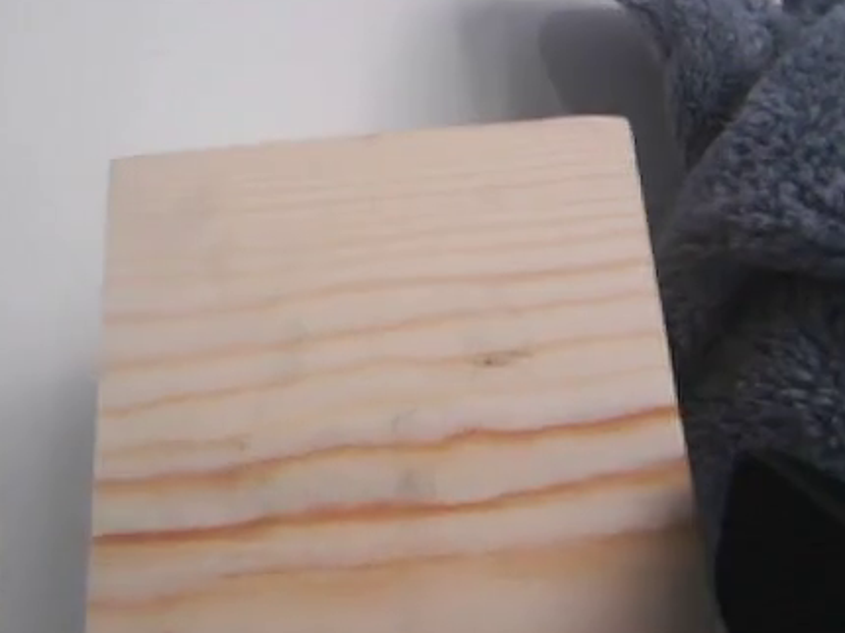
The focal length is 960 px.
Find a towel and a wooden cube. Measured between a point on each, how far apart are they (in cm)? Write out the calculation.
Towel: pixel (844, 252), depth: about 14.6 cm
Wooden cube: pixel (384, 437), depth: about 13.2 cm
Gap across the image: about 7.4 cm
Depth gap = 14.6 - 13.2 = 1.4 cm
Total distance = sqrt(gap across the image^2 + depth gap^2) = sqrt(7.4^2 + 1.4^2) = 7.5 cm
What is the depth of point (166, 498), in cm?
13.2
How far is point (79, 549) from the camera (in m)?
0.21
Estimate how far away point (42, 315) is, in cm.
22.8
